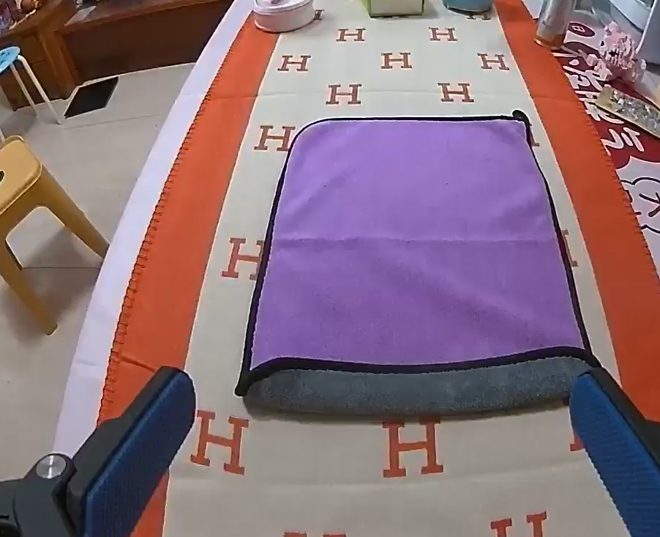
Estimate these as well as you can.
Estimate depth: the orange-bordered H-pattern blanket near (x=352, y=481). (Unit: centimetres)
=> roughly 30.8 cm
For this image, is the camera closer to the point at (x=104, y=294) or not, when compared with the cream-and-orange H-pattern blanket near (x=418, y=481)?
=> nope
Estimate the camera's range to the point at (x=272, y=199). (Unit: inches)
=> roughly 18.4 in
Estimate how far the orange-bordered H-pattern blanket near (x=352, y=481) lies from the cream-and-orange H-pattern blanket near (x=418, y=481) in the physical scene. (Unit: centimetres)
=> roughly 4.8 cm
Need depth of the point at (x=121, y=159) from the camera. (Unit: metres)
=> roughly 1.678 m
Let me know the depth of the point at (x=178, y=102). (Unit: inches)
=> roughly 23.0 in
